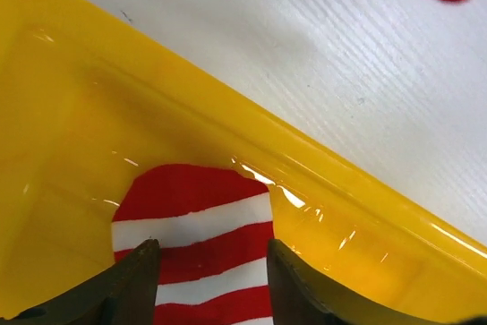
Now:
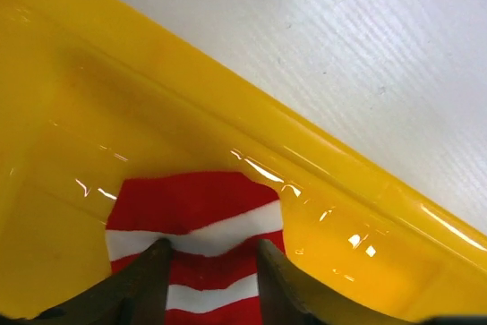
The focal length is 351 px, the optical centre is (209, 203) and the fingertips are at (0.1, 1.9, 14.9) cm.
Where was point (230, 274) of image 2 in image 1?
[225, 263]
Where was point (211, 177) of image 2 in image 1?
[208, 176]
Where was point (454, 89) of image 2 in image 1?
[427, 99]
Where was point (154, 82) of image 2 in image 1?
[159, 94]
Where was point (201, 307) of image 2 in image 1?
[196, 298]
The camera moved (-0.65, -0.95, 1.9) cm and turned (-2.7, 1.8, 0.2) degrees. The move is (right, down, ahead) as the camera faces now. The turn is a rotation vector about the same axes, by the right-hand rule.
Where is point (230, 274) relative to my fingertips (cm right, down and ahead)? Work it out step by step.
In image 1: (225, 263)
Lens distortion: small
With the camera's turn undone = (225, 263) rotated by (2.7, -1.8, -0.2) degrees = (214, 246)
Parallax in y = 246 − 274 = -28 px
Pixels from centre = 246 − 203 = 43 px
Depth = (focal length × move down − pixels from centre × move ahead) ÷ parallax = (351 × (-0.95) − 43 × 1.9) ÷ (-28) = (-333.45 − 81.7) ÷ (-28) = -415.15 ÷ (-28) = 14.8 cm
Right of the camera = (x − centre x) × depth ÷ focal length = (230 − 209) × 14.8 ÷ 351 = 0.9 cm
Down from the camera = (y − centre y) × depth ÷ focal length = (274 − 203) × 14.8 ÷ 351 = 3.0 cm
From the fingertips = (right, down, depth) − fingertips = (0.9, 3.0, 14.8) − (0.1, 1.9, 14.9) = (0.8, 1.1, -0.1) cm
If I closed now, would that point be between the fingertips? yes
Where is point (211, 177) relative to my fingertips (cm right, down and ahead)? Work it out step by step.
In image 1: (208, 176)
Lens distortion: small
With the camera's turn undone = (208, 176) rotated by (2.7, -1.8, -0.2) degrees = (197, 159)
Parallax in y = 159 − 177 = -18 px
Pixels from centre = 159 − 203 = -44 px
Depth = (focal length × move down − pixels from centre × move ahead) ÷ parallax = (351 × (-0.95) − (-44) × 1.9) ÷ (-18) = (-333.45 − (-83.6)) ÷ (-18) = -249.85 ÷ (-18) = 13.9 cm
Right of the camera = (x − centre x) × depth ÷ focal length = (211 − 209) × 13.9 ÷ 351 = 0.1 cm
Down from the camera = (y − centre y) × depth ÷ focal length = (177 − 203) × 13.9 ÷ 351 = -1.0 cm
From the fingertips = (right, down, depth) − fingertips = (0.1, -1.0, 13.9) − (0.1, 1.9, 14.9) = (0.0, -2.9, -1.0) cm
If I closed now, would that point be between the fingertips? no
